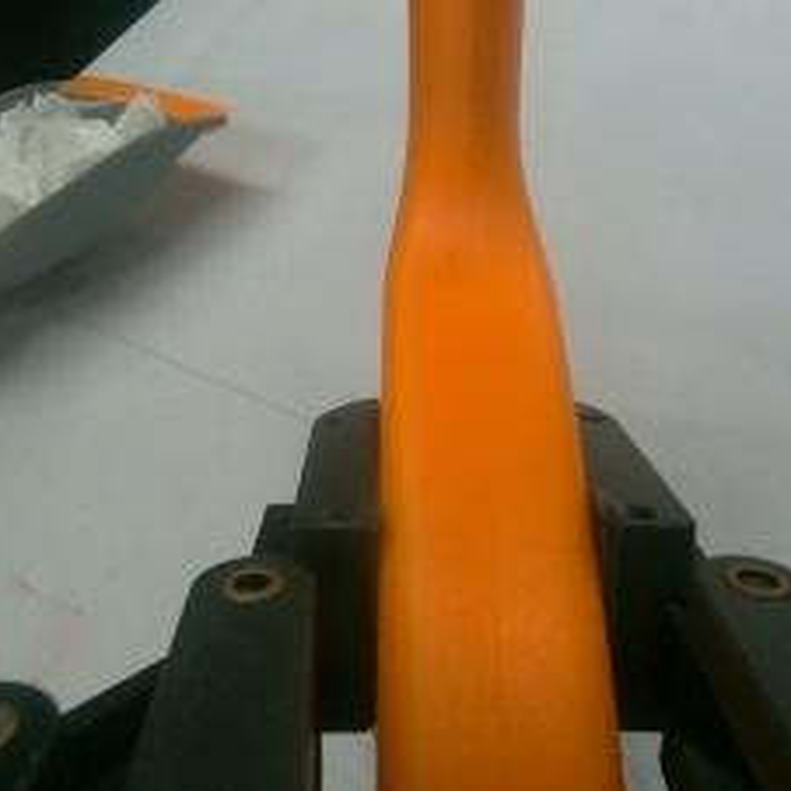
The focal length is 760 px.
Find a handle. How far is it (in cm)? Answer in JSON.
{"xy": [481, 435], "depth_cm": 8.6}
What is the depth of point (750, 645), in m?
0.06
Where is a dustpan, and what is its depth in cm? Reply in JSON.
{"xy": [26, 194], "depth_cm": 31.6}
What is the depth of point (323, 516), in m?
0.08
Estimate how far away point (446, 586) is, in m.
0.08
